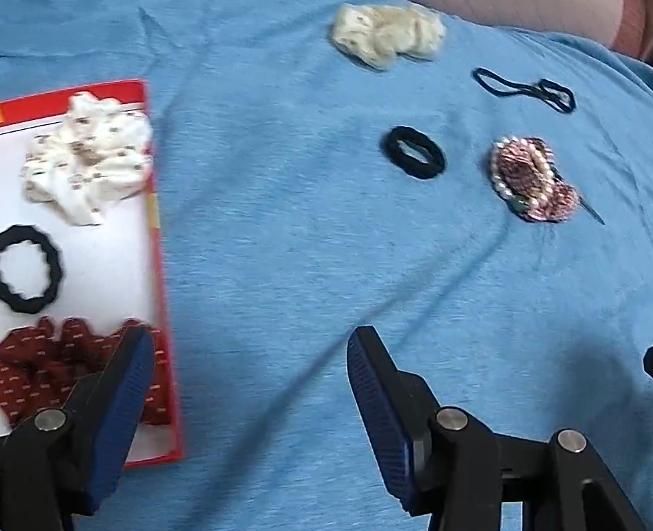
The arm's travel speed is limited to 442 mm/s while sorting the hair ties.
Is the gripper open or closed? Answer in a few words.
It is open.
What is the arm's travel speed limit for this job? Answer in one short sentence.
The arm's travel speed limit is 442 mm/s.
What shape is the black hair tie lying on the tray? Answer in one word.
Round
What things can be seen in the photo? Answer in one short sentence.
Several scrunchies and hair ties, a beaded hair accessory, a red-edged tray and black gripper jaws are on or above a blue cloth.
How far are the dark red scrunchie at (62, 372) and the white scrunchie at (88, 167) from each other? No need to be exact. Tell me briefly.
They're about 13 cm apart.
